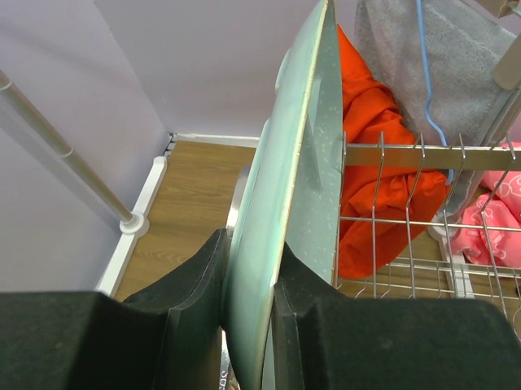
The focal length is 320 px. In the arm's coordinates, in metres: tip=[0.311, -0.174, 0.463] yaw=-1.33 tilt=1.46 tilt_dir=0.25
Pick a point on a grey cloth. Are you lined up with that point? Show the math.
Grey cloth: at (470, 107)
Going straight down, the gripper lands at: (249, 239)
Offset right in the image ~ 0.166 m
Offset up in the image ~ 0.130 m
Image right, in the arm's axes = (cos(yaw), sin(yaw)) = (cos(-1.33), sin(-1.33)) = (0.238, -0.971)
Image up, in the arm's axes = (-sin(yaw), cos(yaw)) = (0.971, 0.238)
Move = offset right * image right + offset up * image up = 0.166 * (0.238, -0.971) + 0.130 * (0.971, 0.238) = (0.166, -0.130) m
New position = tip + move = (0.311, -0.174) + (0.166, -0.130) = (0.477, -0.304) m
Length of the move = sqrt(0.166**2 + (-0.130)**2) = 0.211 m
Lined up (within 0.02 m)? 0.211 >= 0.02, so no
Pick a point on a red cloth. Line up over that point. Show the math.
Red cloth: at (371, 114)
Going straight down, the gripper lands at: (249, 239)
Offset right in the image ~ 0.117 m
Offset up in the image ~ 0.212 m
Image right, in the arm's axes = (cos(yaw), sin(yaw)) = (cos(-1.33), sin(-1.33)) = (0.238, -0.971)
Image up, in the arm's axes = (-sin(yaw), cos(yaw)) = (0.971, 0.238)
Move = offset right * image right + offset up * image up = 0.117 * (0.238, -0.971) + 0.212 * (0.971, 0.238) = (0.234, -0.063) m
New position = tip + move = (0.311, -0.174) + (0.234, -0.063) = (0.545, -0.237) m
Length of the move = sqrt(0.234**2 + (-0.063)**2) = 0.242 m
Lined up to begin with (within 0.02 m)? 0.242 >= 0.02, so no
